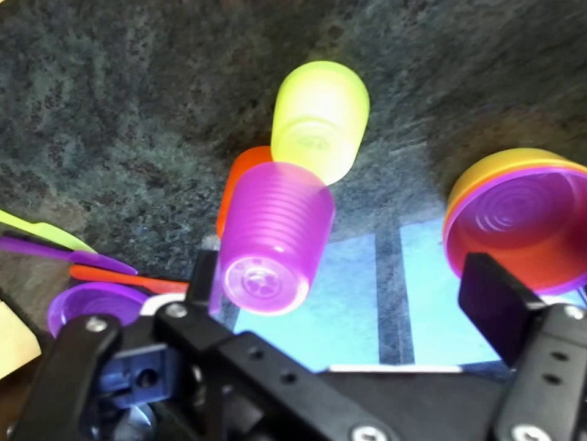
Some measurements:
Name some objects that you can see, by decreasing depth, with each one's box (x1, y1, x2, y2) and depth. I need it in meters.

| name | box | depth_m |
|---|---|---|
| purple plastic cup | [47, 282, 148, 337] | 0.548 |
| orange plastic knife | [70, 265, 188, 294] | 0.533 |
| orange plastic cup | [216, 146, 273, 238] | 0.384 |
| yellow plastic cup | [271, 61, 370, 184] | 0.293 |
| purple plastic cup | [219, 162, 335, 315] | 0.267 |

